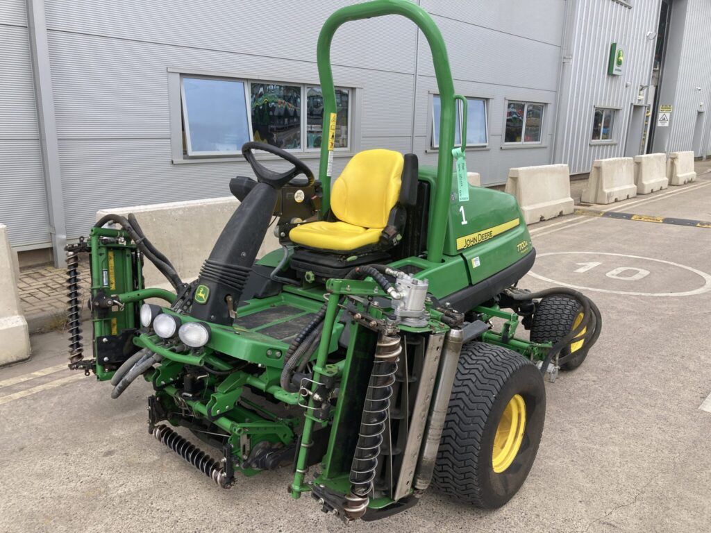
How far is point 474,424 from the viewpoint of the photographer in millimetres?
2688

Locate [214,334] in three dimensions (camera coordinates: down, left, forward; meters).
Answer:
(0.32, 0.66, 2.79)

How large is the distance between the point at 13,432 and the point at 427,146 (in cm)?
940

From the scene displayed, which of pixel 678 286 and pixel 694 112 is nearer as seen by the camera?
pixel 678 286

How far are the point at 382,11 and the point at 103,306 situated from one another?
2254mm

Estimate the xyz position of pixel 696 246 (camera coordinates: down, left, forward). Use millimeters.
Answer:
(-308, -5128, 8945)

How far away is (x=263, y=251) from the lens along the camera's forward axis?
609 centimetres

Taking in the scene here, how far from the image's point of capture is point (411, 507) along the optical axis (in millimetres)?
2811

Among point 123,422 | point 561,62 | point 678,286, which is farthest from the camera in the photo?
point 561,62

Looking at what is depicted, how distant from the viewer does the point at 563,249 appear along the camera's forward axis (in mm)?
8680

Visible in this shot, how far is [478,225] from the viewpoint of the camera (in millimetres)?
3979

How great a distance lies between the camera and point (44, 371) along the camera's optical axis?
4270mm

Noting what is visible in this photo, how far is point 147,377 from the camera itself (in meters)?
3.04

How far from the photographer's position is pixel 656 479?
3146 millimetres

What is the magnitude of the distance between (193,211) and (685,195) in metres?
14.0

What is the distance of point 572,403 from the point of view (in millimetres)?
3990

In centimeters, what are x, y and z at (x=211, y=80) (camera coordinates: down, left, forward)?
(-253, 195, 805)

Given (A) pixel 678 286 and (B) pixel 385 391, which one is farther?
(A) pixel 678 286

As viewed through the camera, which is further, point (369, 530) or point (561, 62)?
point (561, 62)

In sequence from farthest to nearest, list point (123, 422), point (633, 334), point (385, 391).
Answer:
point (633, 334) → point (123, 422) → point (385, 391)

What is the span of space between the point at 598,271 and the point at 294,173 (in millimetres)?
5224

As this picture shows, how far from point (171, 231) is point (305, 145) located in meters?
4.59

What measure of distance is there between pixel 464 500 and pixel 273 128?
7097 mm
